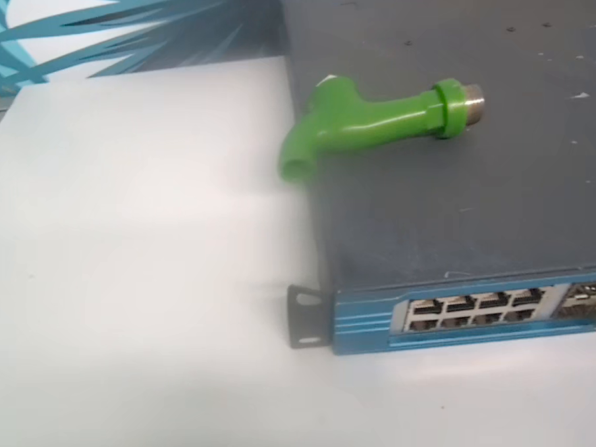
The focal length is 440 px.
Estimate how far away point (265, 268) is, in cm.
25.1
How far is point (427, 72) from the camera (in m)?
0.276
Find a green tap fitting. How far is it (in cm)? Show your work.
Pixel: (368, 127)
Opposite edges: (287, 137), (463, 85)
Size in pixels = √((463 − 287)² + (137 − 85)²) = 184 px
Real size ≈ 9.0 cm
Depth = focal length × real size ÷ size in pixels = 440 × 9.0 ÷ 184 = 21.5 cm
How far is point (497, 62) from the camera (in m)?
0.274
